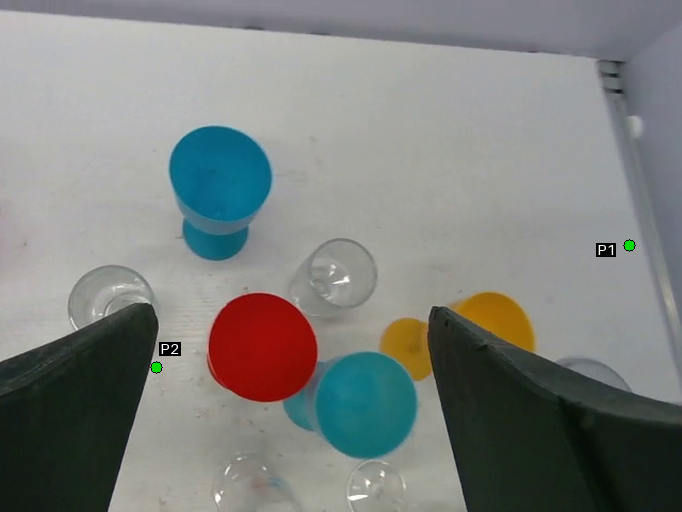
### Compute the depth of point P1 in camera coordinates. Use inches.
27.4

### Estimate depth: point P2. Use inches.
18.4

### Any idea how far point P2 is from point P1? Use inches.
26.2

